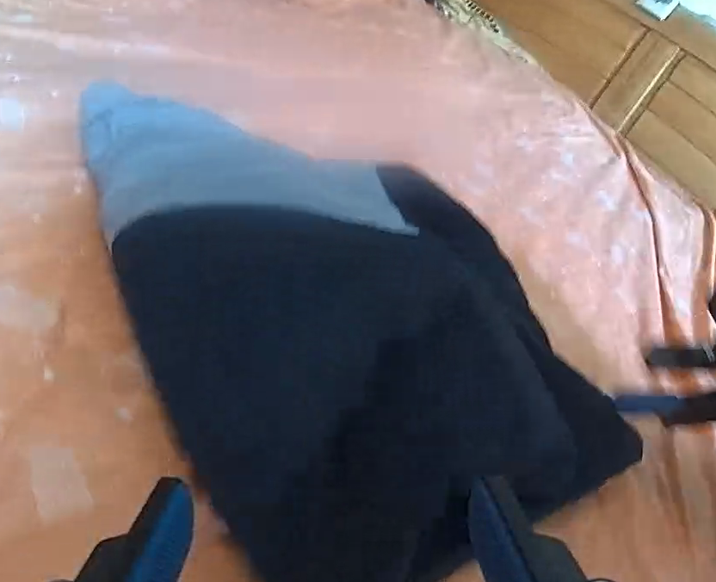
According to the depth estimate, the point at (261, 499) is 6.1 in from the camera.
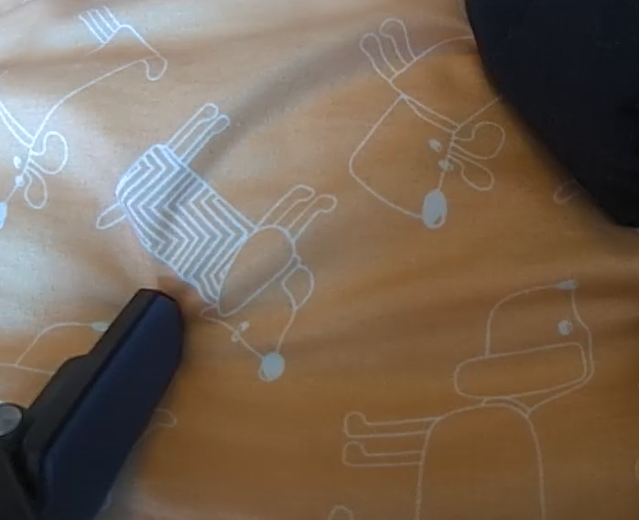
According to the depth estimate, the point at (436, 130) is 4.4 in from the camera.
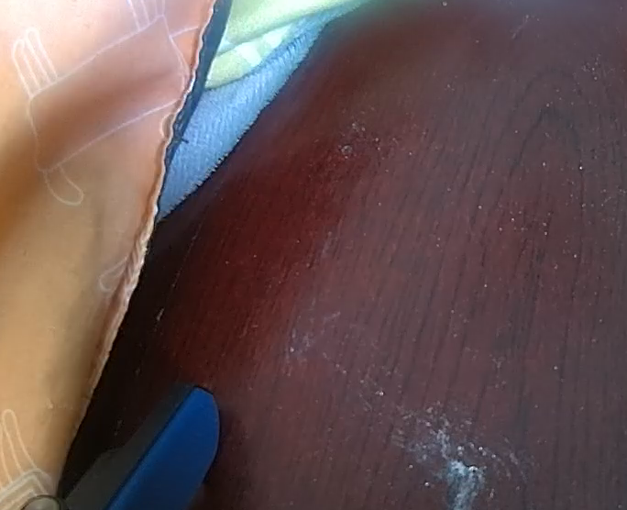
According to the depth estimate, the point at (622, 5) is 7.2 in from the camera.
